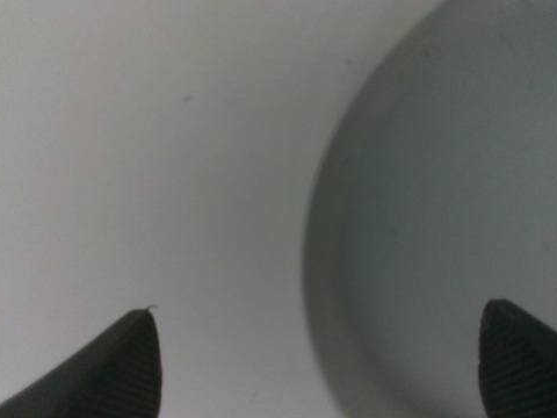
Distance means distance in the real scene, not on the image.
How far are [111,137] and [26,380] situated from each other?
3.61 inches

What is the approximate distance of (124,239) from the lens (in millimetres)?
182

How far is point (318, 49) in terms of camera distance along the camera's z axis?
174mm

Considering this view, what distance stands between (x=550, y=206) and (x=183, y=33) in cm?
13.9

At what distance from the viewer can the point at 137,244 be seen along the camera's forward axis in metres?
0.18

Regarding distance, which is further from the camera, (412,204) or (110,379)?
(412,204)

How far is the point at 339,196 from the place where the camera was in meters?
0.18

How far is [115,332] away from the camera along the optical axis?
104mm

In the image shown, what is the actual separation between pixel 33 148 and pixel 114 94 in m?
0.03

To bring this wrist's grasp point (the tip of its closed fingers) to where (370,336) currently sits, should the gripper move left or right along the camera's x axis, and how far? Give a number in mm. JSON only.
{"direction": "right", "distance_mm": 24}

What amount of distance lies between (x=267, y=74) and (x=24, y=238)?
0.320 feet

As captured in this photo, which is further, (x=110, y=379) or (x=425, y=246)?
(x=425, y=246)

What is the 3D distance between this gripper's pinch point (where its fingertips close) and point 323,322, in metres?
0.07

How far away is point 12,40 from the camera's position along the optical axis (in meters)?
0.17

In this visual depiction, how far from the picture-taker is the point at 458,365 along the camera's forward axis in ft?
0.64

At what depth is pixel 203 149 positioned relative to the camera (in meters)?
0.18

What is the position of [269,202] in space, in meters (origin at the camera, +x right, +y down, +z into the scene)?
(-0.003, -0.002, 0.181)

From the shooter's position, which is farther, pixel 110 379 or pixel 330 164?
pixel 330 164

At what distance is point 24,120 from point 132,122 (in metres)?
0.03

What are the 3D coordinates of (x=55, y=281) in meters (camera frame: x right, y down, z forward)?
(-0.076, 0.025, 0.184)

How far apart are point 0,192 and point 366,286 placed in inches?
4.98

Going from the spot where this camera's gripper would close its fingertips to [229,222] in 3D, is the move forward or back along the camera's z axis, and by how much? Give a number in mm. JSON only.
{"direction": "forward", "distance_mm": 63}

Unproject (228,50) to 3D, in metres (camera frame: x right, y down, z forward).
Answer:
(-0.016, -0.052, 0.172)

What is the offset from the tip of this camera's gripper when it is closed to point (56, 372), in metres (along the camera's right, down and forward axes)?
(-0.046, -0.004, -0.028)

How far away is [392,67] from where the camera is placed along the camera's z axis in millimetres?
174
